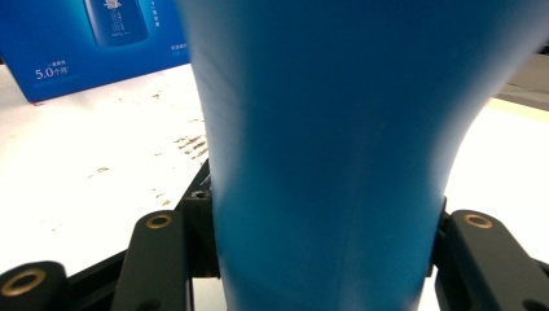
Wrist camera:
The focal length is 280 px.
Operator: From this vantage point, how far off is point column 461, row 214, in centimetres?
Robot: 7.7cm
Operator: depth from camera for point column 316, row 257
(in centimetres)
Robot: 6.0cm
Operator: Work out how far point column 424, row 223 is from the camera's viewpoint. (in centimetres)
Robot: 6.2cm
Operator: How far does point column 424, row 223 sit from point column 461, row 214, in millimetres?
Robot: 24mm
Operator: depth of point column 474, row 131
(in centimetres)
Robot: 26.7cm
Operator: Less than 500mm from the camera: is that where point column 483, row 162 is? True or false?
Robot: true
